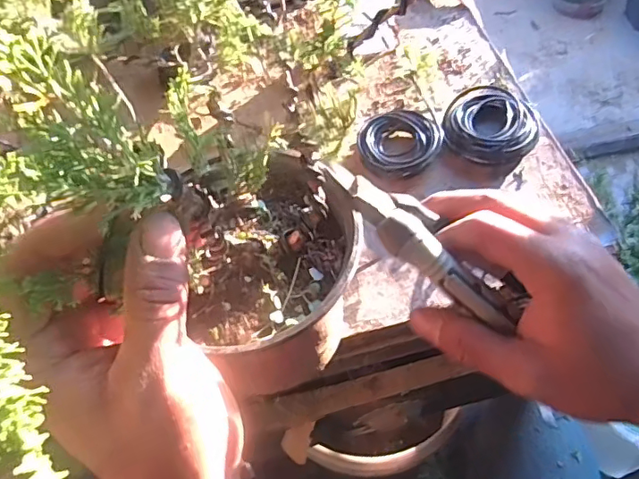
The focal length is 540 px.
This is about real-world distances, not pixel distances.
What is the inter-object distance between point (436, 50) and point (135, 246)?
19.10 inches

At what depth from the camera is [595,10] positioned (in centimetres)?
158.2

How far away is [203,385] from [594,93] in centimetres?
147.7

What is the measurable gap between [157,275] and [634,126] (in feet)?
4.432

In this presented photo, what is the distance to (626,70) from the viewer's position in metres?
1.423

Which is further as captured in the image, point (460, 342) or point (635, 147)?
point (635, 147)

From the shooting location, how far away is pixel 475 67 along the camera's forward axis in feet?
1.876

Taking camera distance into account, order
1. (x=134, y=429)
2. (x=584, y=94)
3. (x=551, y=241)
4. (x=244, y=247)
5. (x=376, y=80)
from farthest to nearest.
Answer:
(x=584, y=94), (x=376, y=80), (x=244, y=247), (x=551, y=241), (x=134, y=429)

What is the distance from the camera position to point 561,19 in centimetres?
161.4

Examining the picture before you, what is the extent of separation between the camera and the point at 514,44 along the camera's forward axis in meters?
1.543

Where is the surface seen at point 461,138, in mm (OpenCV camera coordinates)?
(136, -96, 503)

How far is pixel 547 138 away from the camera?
51.2 centimetres

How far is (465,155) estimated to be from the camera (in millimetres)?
506

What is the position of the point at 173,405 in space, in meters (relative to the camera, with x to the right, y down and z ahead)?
(-0.052, 0.060, 0.198)

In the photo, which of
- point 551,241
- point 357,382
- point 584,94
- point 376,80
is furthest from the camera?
point 584,94

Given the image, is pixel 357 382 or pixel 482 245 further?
pixel 357 382

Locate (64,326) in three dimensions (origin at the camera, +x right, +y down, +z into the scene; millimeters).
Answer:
(-99, 34, 215)

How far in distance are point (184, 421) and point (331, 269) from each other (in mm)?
155

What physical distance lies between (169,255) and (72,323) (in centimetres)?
5.0

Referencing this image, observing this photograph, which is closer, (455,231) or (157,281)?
(157,281)

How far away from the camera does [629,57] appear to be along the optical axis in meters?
1.461

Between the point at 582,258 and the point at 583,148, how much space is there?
45.53 inches

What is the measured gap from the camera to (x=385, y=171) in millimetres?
502
